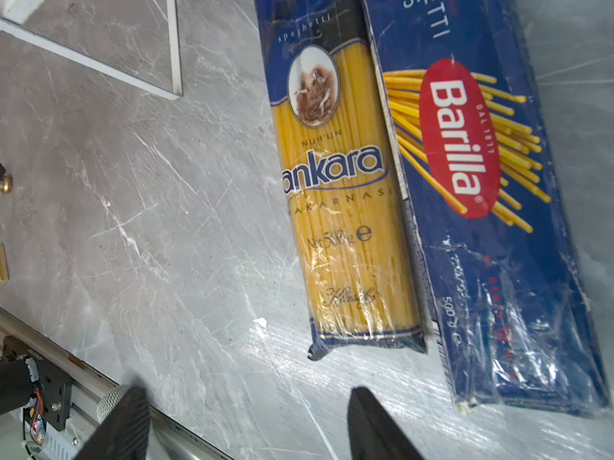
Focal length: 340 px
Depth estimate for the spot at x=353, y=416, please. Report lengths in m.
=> 0.097 meters.
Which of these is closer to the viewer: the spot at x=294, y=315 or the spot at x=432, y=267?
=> The spot at x=432, y=267.
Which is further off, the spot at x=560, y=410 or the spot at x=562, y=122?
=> The spot at x=562, y=122.
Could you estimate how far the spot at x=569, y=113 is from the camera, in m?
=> 0.212 meters.
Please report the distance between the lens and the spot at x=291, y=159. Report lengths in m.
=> 0.250 meters.
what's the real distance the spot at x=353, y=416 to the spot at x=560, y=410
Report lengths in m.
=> 0.141 meters.
